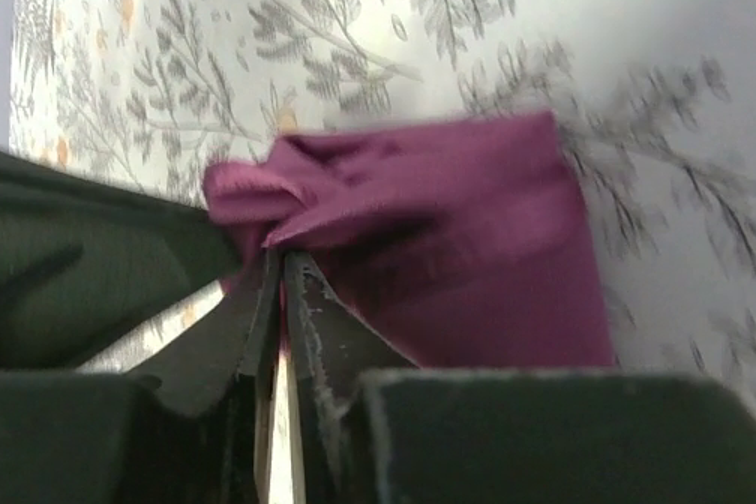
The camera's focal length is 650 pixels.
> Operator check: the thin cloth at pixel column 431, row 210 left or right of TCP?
right
